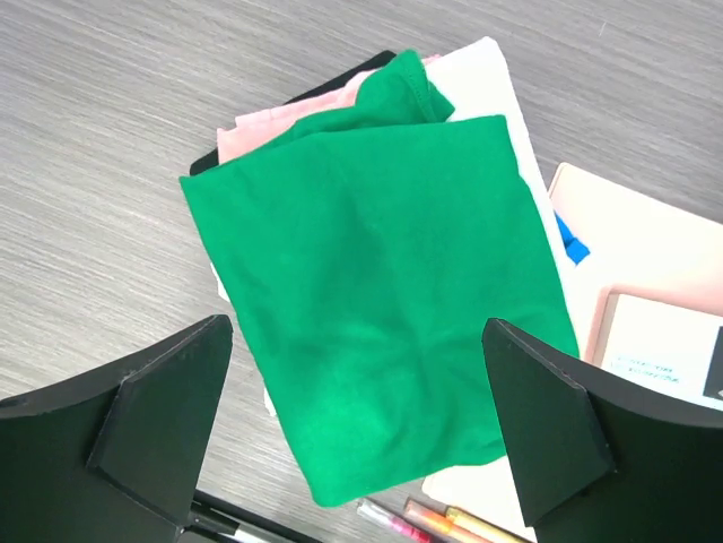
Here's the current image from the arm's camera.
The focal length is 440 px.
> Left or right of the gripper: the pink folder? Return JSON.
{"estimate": "right"}
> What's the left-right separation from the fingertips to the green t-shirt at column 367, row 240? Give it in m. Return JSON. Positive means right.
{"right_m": 0.005}
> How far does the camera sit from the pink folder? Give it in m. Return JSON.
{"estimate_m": 0.364}
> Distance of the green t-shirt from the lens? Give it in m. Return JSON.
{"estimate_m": 0.262}
